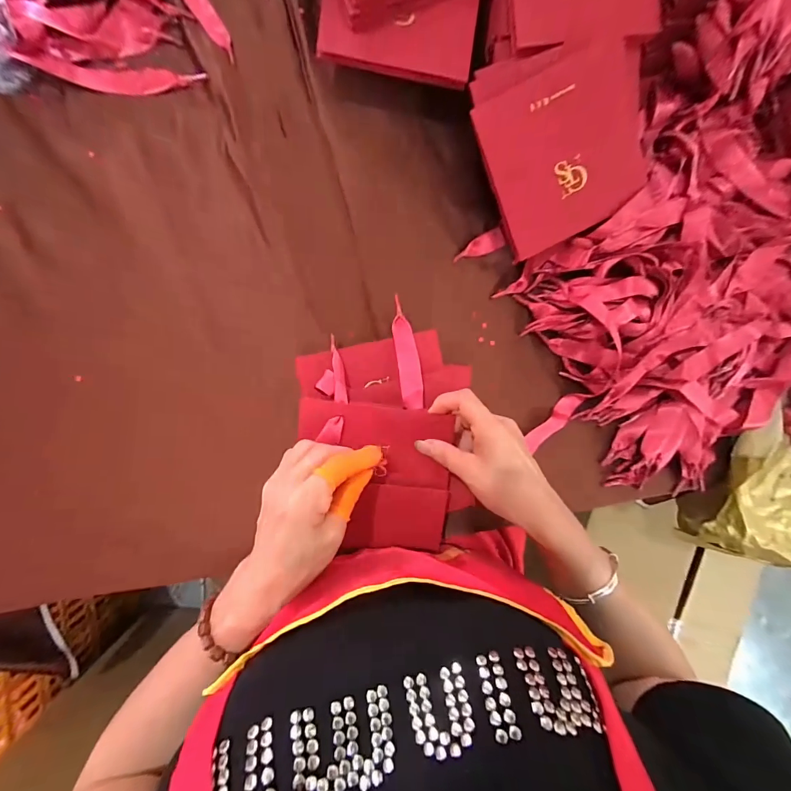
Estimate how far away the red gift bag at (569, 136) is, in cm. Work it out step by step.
Edge pixels: (545, 51), (594, 224)
True span ≈ 17.1 cm
Span in pixels = √((594 - 545)² + (224 - 51)²) = 180 px
Focal length ≈ 370 px
Distance from the camera = focal length · true span / span in pixels = 370 · 17.1 / 180 = 35.2 cm
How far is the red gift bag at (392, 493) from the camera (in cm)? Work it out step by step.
Edge pixels: (297, 436), (455, 436)
True span ≈ 14.2 cm
Span in pixels = 455 - 297 = 158 px
Distance from the camera = focal length · true span / span in pixels = 370 · 14.2 / 158 = 33.3 cm
